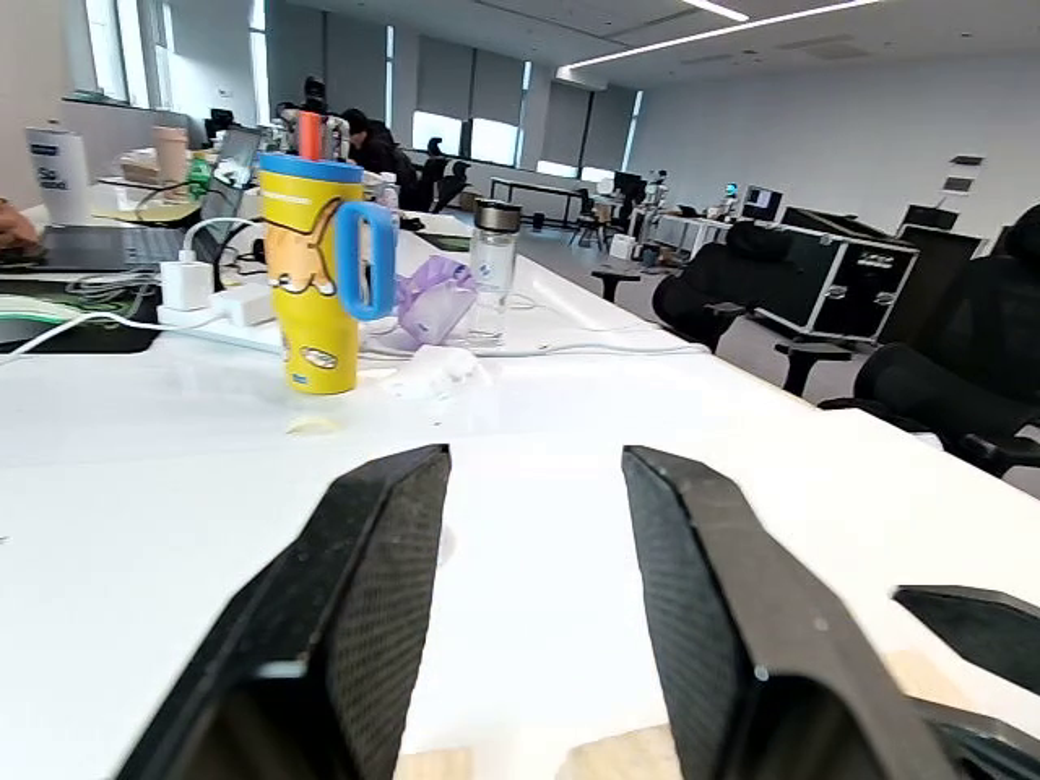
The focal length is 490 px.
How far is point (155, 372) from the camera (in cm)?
42.9
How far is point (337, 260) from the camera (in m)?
0.392
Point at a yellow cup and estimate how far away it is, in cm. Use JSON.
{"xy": [316, 210], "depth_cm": 37.4}
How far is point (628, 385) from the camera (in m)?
0.566
